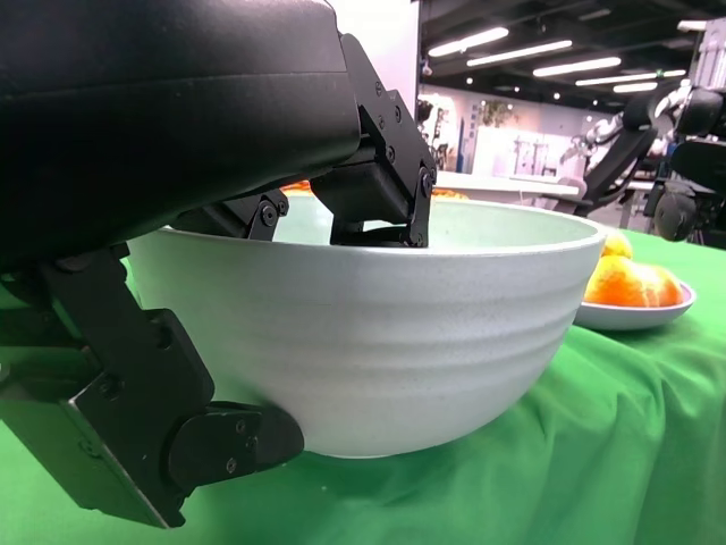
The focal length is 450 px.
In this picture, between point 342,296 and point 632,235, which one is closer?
point 342,296

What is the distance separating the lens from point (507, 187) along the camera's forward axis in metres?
1.33

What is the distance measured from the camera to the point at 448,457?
0.644 feet

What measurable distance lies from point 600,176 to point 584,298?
68.93 inches

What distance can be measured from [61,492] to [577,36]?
6.34 meters

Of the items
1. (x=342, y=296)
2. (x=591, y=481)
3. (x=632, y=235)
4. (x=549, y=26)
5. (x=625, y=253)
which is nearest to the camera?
(x=342, y=296)

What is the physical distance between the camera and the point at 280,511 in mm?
164

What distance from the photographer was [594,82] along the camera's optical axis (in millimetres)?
5502

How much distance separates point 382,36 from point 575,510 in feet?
5.03

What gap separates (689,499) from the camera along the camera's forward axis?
230mm

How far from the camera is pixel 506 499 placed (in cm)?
18.0

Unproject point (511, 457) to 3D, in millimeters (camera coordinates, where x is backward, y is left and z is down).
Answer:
(-200, -63, 83)

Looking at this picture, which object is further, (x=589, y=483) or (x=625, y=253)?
(x=625, y=253)

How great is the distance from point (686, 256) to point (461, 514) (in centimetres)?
64.8

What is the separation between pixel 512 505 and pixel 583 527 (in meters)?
0.04

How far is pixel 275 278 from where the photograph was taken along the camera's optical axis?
0.09m

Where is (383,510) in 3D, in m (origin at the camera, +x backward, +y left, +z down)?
(-0.167, -0.005, 0.089)

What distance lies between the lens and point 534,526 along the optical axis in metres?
0.19

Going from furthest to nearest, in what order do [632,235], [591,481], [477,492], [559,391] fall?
[632,235]
[559,391]
[591,481]
[477,492]

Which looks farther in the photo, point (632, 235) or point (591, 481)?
point (632, 235)

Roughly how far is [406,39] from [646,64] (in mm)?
5448

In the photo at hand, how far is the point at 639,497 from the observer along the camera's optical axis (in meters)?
0.21

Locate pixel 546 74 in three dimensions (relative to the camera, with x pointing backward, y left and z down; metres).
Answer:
(-5.487, -2.180, -2.470)
